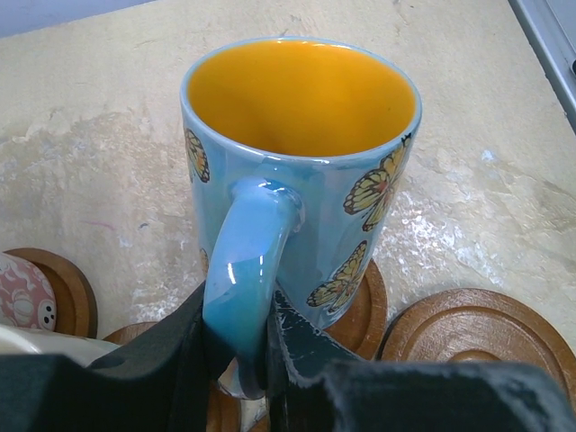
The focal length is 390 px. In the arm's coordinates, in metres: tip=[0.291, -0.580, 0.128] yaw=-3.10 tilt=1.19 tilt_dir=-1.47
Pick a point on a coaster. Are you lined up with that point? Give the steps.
Coaster: at (467, 324)
Spot straight below the gripper: (242, 285)
Error right in the picture ≈ 0.115 m
Error up in the picture ≈ -0.007 m
Picture right, in the arm's axes = (cos(yaw), sin(yaw)) = (cos(-3.10), sin(-3.10)) = (-0.999, -0.042)
Picture up, in the arm's axes = (-sin(yaw), cos(yaw)) = (0.042, -0.999)
Move = error right × picture right + error up × picture up = 0.115 × (-0.999, -0.042) + (-0.007) × (0.042, -0.999) = (-0.115, 0.002) m
New position = tip + move = (0.291, -0.580) + (-0.115, 0.002) = (0.176, -0.578) m
Distance to move = √((-0.115)² + 0.002²) = 0.115 m
Lined up (within 0.02 m)? 0.115 ≥ 0.02, so no
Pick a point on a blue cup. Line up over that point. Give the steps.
Blue cup: at (302, 107)
Spot straight below the gripper: (242, 285)
Error right in the picture ≈ 0.026 m
Error up in the picture ≈ 0.075 m
Picture right, in the arm's axes = (cos(yaw), sin(yaw)) = (cos(-3.10), sin(-3.10)) = (-0.999, -0.042)
Picture up, in the arm's axes = (-sin(yaw), cos(yaw)) = (0.042, -0.999)
Move = error right × picture right + error up × picture up = 0.026 × (-0.999, -0.042) + 0.075 × (0.042, -0.999) = (-0.023, -0.076) m
New position = tip + move = (0.291, -0.580) + (-0.023, -0.076) = (0.268, -0.656) m
Distance to move = √((-0.023)² + (-0.076)²) = 0.079 m
Lined up to begin with (within 0.02 m)? 0.079 ≥ 0.02, so no
